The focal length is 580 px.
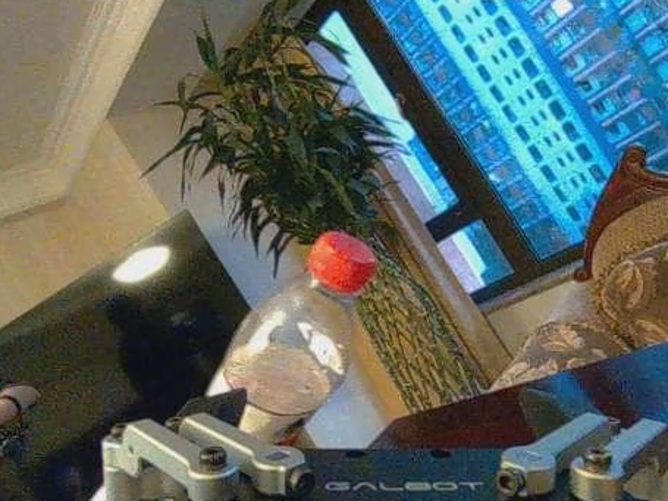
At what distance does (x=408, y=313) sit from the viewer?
7.030ft

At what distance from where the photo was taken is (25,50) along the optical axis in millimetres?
1916

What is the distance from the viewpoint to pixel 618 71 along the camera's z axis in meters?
1.957

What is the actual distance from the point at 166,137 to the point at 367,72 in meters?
0.922

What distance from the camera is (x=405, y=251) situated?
2.376 metres

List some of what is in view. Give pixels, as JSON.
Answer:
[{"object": "bottle", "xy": [287, 359]}]

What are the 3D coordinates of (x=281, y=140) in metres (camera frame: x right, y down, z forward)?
(-0.184, -0.386, 2.025)

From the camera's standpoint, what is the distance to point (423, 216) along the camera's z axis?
2.656 m

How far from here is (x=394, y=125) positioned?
8.477 ft

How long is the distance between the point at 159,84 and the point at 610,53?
167.8cm

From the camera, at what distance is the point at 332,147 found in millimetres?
2000

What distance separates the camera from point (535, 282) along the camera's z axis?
7.887ft

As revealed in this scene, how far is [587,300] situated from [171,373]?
59.53 inches

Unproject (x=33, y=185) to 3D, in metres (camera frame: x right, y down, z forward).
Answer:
(-1.328, -0.286, 2.577)

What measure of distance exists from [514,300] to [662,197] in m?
1.132
